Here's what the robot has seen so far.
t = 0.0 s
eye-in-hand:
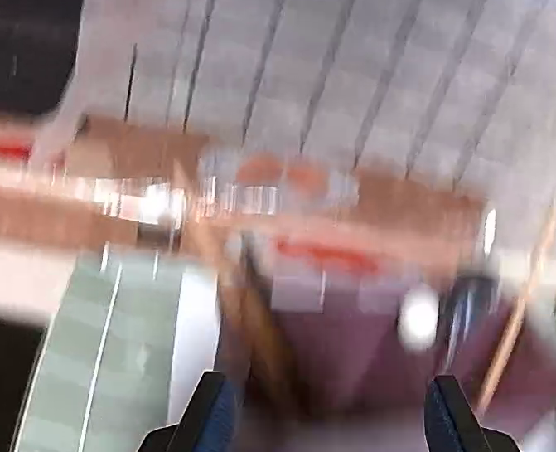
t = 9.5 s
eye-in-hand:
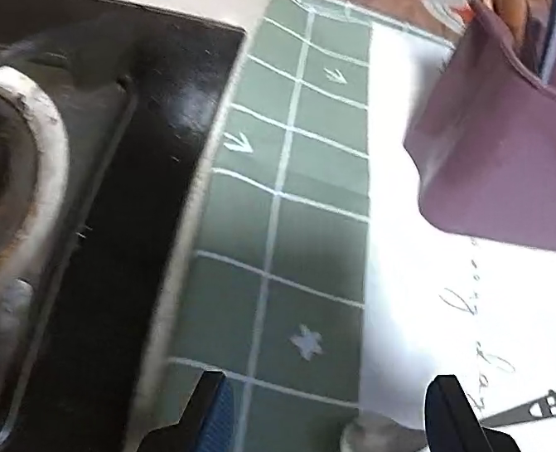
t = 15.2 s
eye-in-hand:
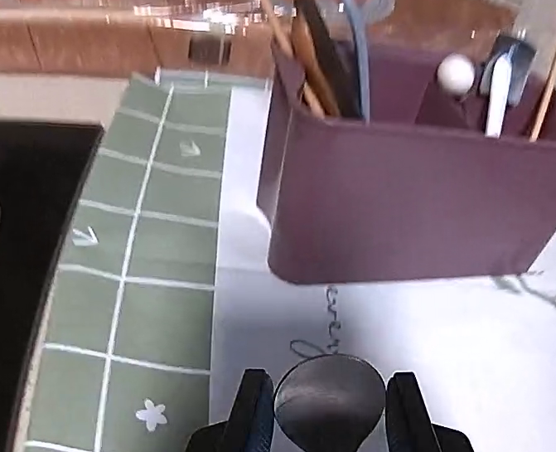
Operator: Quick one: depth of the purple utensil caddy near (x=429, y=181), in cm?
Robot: Around 23.6 centimeters.
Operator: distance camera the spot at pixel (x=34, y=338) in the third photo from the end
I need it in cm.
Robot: Around 30.1 centimeters.
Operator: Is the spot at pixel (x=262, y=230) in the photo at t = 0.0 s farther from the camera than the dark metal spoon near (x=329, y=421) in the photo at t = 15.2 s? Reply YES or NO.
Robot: YES.
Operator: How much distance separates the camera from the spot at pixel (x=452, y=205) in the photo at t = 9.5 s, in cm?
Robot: Around 25.3 centimeters.
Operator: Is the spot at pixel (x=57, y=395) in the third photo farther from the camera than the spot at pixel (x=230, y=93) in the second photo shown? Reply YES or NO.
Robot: NO.
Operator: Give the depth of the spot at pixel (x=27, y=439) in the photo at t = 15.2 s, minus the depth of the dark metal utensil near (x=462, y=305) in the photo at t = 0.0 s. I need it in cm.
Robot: -7.6 centimeters.
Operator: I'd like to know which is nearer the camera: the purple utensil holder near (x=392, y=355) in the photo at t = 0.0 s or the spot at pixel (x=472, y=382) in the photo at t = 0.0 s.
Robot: The purple utensil holder near (x=392, y=355) in the photo at t = 0.0 s.
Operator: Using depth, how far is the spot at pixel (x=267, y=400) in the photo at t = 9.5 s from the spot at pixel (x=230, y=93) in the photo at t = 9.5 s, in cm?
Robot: Around 17.1 centimeters.
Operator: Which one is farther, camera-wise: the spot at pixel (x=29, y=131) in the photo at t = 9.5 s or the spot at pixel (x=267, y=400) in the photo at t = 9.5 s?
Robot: The spot at pixel (x=29, y=131) in the photo at t = 9.5 s.
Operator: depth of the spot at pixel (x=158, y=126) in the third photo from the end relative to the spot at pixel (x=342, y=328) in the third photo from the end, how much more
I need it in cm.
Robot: Around 7.2 centimeters.
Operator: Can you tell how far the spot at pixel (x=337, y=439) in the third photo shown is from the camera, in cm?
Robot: Around 12.2 centimeters.
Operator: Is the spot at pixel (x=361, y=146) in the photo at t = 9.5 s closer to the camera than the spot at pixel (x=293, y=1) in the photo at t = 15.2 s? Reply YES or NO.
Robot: YES.
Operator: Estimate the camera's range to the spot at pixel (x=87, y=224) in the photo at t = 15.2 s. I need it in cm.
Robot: Around 27.7 centimeters.
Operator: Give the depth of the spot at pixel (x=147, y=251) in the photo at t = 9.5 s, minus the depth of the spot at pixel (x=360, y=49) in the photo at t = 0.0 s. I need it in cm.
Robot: -9.9 centimeters.
